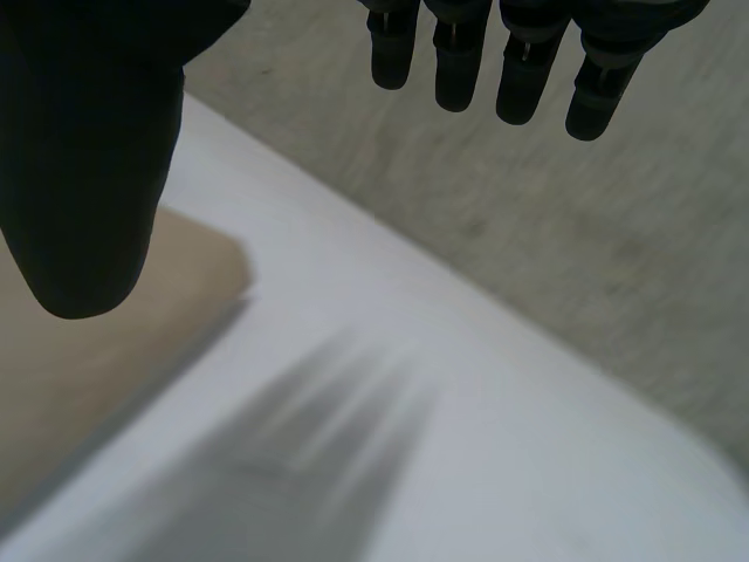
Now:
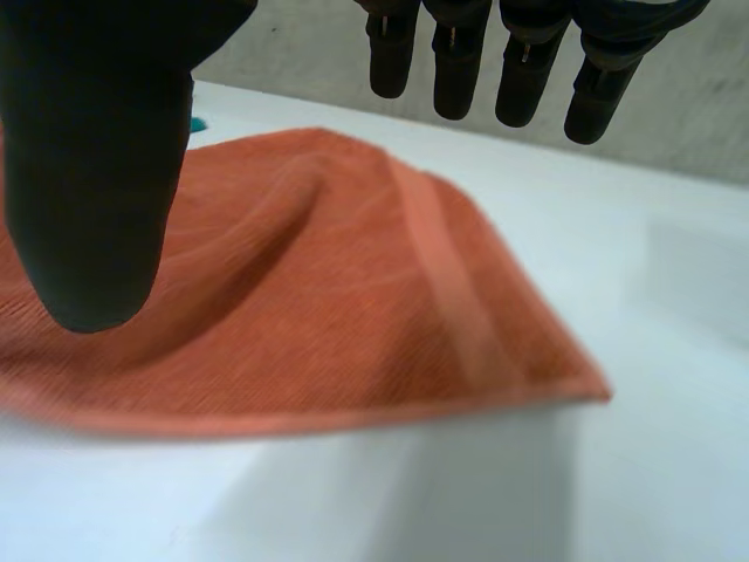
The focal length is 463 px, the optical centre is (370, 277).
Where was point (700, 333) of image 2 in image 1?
[546, 518]
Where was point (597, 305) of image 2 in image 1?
[467, 461]
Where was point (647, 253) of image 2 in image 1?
[522, 419]
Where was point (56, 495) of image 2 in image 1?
out of view
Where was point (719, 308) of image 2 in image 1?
[566, 496]
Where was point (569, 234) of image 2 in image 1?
[462, 377]
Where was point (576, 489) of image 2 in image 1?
out of view
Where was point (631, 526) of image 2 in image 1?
out of view
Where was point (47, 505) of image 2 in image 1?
out of view
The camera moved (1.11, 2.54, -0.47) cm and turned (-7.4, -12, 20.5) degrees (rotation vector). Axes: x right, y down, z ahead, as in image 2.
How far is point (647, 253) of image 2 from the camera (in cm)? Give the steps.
Match in image 1: (522, 419)
Lens distortion: small
Corrected for the turn = (522, 419) rotated by (7.4, 12, -20.5) degrees = (666, 284)
Shift in y = 284 - 253 = 31 px
Pixels from centre = 284 - 277 = 7 px
Depth = (focal length · move down - pixels from centre · move ahead) / shift = (463 · 2.54 - 7 · (-0.47)) / 31 = (1176.02 - (-3.29)) / 31 = 1179.31 / 31 = 38.0 cm
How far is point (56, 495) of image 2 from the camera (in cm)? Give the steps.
Match in image 1: out of view, so can't triangulate
Estimated depth ≈ 17.1 cm
